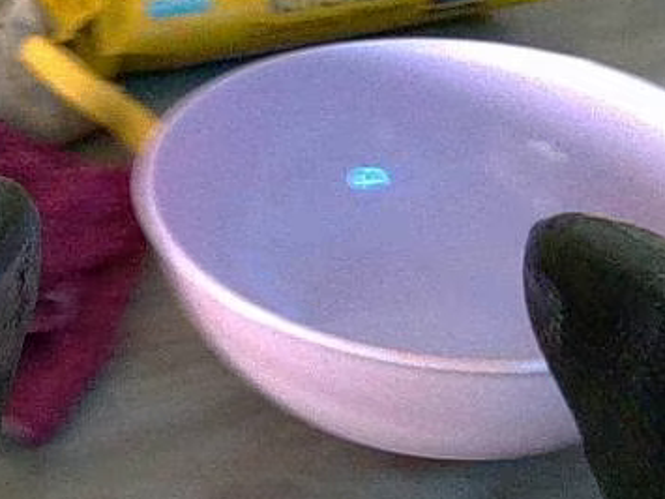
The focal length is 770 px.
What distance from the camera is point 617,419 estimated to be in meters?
0.086

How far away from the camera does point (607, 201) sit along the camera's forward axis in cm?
20.8

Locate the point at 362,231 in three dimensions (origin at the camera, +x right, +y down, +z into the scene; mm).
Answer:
(8, -6, 217)

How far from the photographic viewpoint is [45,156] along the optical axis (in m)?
0.244

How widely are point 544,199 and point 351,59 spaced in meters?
0.070

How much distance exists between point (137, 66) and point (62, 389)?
18.4cm

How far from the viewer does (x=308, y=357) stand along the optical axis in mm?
144

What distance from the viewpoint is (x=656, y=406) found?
0.079 m

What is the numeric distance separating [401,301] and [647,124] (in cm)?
7.8

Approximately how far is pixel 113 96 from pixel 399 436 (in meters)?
0.151

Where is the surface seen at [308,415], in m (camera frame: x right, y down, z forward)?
(-0.006, 0.035, 0.169)

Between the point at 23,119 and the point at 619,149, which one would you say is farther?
the point at 23,119

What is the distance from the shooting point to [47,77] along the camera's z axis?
0.804ft

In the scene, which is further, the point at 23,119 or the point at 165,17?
the point at 165,17

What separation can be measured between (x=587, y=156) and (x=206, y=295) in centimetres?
11.8

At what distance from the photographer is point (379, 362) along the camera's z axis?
0.446 feet

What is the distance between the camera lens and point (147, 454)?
0.186 m

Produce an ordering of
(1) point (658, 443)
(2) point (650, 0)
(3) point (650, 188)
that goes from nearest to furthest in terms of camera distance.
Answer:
1. (1) point (658, 443)
2. (3) point (650, 188)
3. (2) point (650, 0)

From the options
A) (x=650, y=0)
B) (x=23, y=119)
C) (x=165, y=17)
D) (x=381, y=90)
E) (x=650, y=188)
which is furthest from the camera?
(x=650, y=0)

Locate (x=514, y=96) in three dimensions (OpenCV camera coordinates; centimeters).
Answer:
(5.2, -4.5, 22.7)

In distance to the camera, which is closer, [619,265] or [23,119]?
[619,265]

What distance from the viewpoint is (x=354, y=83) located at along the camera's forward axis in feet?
0.757

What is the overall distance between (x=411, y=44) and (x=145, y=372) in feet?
0.417
